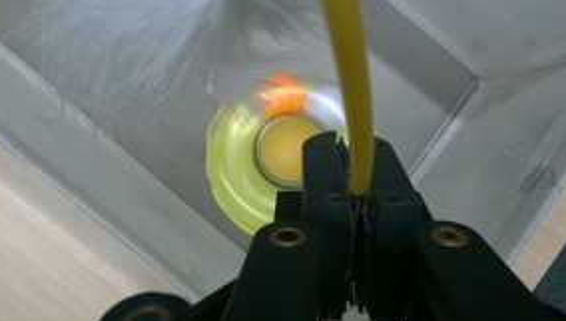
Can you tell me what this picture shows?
A black gripper holds something long and yellow over a grey bin containing a round yellow-green object with a bit of orange, with wispy whitish material nearby.
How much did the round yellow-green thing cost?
The photo can't tell me its price.
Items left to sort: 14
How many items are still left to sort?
There are 14 items left to sort.
Give me the direct distance from the point at pixel [152, 12] to point [146, 24]. (in millimeters) A rough figure will do.
12 millimeters
Point [116, 94] is how far from point [74, 8], in millimeters? A rough figure will do.
87 millimeters
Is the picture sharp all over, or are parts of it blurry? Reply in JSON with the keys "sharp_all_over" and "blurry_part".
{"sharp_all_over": false, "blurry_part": "the orange area on the round object"}
